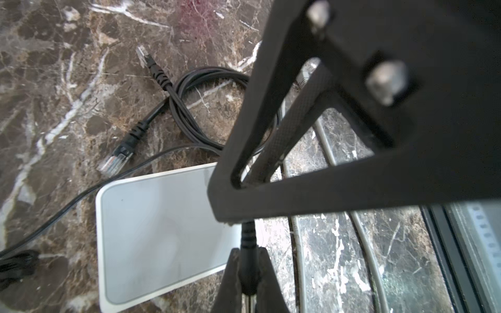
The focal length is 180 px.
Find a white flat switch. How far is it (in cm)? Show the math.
Pixel: (162, 230)
Endpoints: (134, 177), (178, 287)
Apparent size = √((178 - 134)² + (287 - 177)²) = 118 px
Physical size ≈ 7.2 cm
Distance from the camera = focal length × physical size / apparent size = 180 × 7.2 / 118 = 11.0 cm
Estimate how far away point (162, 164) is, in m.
0.148
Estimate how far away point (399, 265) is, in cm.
18.7
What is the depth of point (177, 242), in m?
0.115
